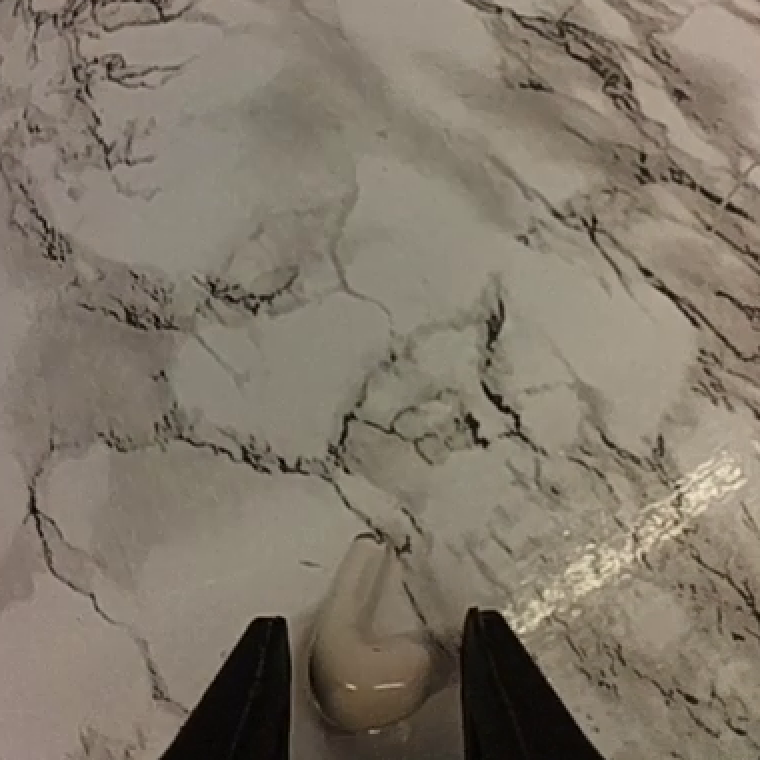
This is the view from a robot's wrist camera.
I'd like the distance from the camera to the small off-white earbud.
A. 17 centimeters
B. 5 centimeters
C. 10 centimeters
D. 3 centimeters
C
